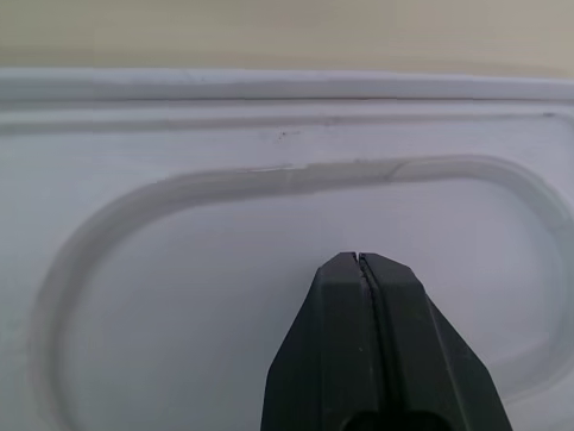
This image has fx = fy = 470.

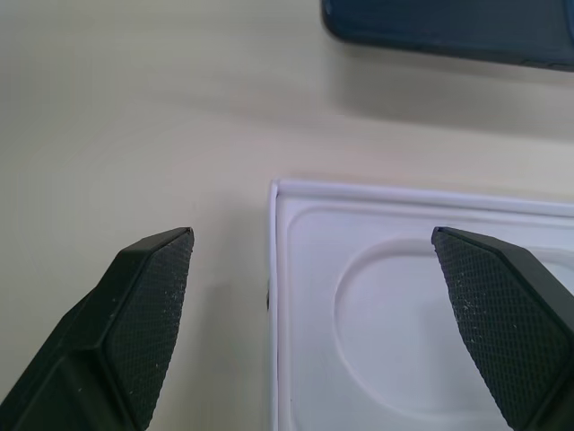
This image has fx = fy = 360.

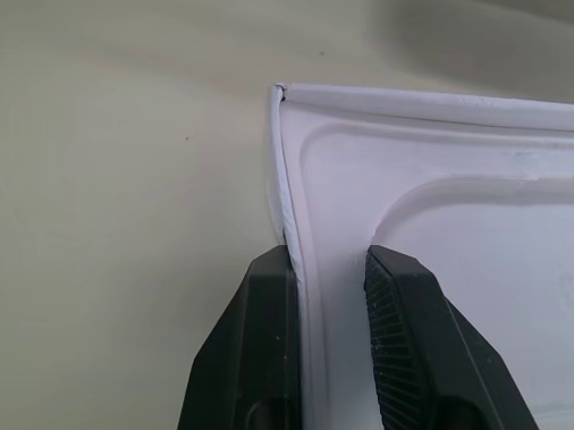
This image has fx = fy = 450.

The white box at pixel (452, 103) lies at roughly 11.2cm from the camera.
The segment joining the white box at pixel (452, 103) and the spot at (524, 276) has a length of 4.7cm.
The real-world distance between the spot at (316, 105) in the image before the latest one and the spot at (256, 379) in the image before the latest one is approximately 12.2cm.
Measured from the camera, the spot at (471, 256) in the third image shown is 11.1cm away.
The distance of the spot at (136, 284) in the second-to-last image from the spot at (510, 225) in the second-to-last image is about 14.5cm.
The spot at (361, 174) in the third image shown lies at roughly 10.7cm from the camera.
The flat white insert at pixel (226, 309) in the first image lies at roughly 9.3cm from the camera.
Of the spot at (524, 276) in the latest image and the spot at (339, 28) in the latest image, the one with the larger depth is the spot at (339, 28) in the latest image.
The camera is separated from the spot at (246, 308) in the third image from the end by 9.4cm.
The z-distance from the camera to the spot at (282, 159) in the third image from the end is 10.2cm.
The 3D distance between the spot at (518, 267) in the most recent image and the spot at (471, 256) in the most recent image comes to 1.3cm.
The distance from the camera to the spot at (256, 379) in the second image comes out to 10.6cm.
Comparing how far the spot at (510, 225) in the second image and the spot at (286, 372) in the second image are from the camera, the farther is the spot at (510, 225) in the second image.
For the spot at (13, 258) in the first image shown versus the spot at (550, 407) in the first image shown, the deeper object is the spot at (550, 407) in the first image shown.
